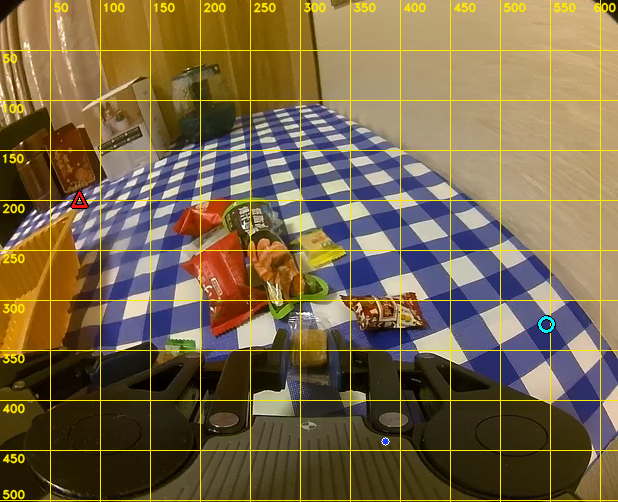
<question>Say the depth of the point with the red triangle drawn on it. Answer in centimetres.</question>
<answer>around 47.5 cm</answer>
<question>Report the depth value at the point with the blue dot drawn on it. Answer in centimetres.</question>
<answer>around 5.0 cm</answer>
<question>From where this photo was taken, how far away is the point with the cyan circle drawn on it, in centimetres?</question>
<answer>around 15.5 cm</answer>
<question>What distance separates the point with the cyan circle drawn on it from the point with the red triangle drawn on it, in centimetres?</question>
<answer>around 77.2 cm</answer>
